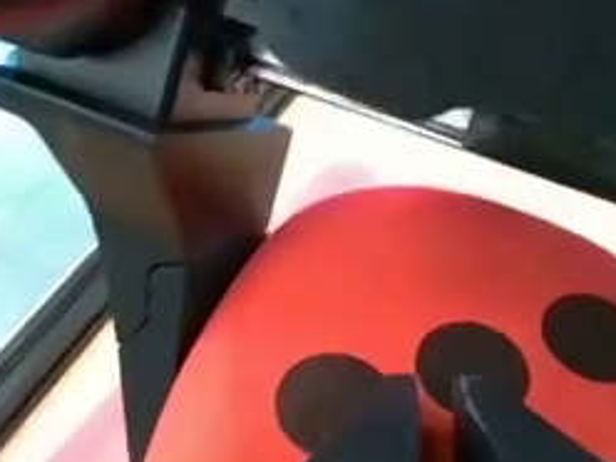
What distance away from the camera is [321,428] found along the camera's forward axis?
0.110 metres

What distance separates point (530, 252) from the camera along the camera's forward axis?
124 mm

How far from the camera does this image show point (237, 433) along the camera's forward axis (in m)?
0.110

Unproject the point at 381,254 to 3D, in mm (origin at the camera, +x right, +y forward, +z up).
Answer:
(12, 126, -4)

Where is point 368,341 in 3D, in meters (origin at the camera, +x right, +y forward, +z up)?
(0.009, 0.116, -0.016)

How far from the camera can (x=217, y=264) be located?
0.444ft

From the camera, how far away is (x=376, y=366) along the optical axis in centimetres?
11.4

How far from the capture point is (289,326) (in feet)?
0.392

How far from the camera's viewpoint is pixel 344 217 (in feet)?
0.439

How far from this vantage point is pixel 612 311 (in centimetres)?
11.9

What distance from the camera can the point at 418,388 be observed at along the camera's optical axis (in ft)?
0.352

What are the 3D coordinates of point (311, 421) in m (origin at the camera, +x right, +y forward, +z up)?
(0.001, 0.110, -0.026)
